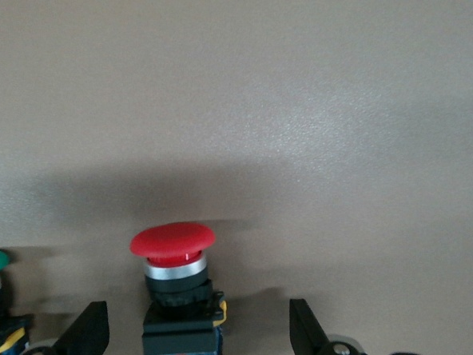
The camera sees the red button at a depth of one hundred forty-two millimetres.
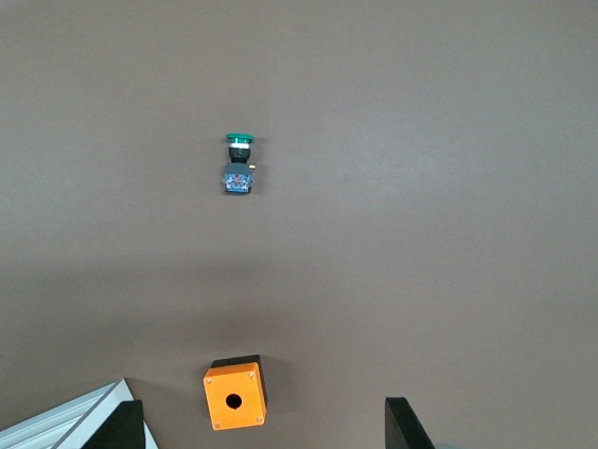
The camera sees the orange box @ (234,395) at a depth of five hundred sixty-seven millimetres.
